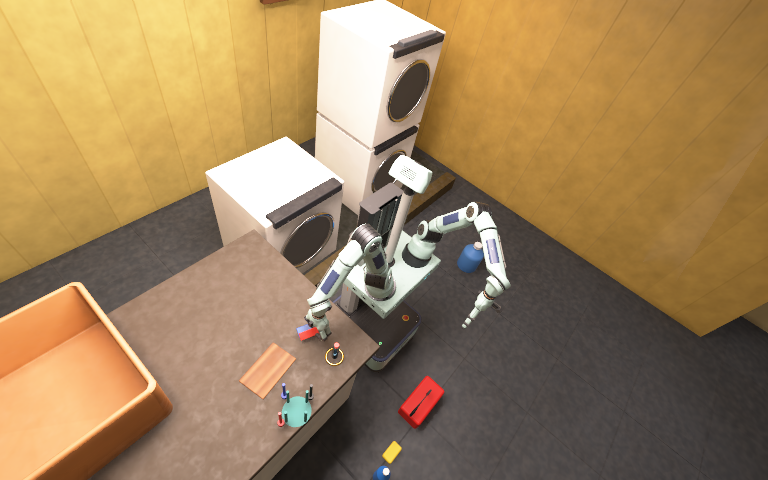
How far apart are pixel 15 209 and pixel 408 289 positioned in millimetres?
2509

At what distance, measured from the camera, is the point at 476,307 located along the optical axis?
5.536 feet

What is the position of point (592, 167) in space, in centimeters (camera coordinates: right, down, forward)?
(177.8, -61.8, 317.9)

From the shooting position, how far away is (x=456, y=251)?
11.303 ft

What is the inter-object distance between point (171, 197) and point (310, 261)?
4.607 ft

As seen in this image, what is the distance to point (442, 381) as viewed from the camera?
104.27 inches

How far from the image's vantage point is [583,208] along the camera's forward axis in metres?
3.42

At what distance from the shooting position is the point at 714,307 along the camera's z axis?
310.9 centimetres

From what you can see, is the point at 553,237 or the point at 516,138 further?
the point at 553,237

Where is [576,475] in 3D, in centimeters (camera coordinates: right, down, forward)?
(124.5, 152.3, 241.2)

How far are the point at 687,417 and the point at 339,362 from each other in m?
2.81

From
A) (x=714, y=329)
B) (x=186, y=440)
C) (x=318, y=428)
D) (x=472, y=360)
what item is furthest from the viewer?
(x=714, y=329)

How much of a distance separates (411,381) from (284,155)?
179.3 cm

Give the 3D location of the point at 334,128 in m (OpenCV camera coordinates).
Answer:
(-0.387, -0.872, 2.917)

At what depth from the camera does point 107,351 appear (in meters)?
1.60

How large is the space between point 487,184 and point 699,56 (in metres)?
1.93

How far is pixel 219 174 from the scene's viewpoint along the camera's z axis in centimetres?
232.4

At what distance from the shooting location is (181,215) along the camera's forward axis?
10.363ft

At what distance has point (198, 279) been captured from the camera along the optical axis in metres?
1.91

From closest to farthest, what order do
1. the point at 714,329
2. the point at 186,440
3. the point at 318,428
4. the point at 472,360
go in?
the point at 186,440
the point at 318,428
the point at 472,360
the point at 714,329

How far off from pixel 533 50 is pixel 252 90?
91.99 inches

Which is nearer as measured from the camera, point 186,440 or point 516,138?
point 186,440

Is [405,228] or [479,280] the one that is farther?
[405,228]
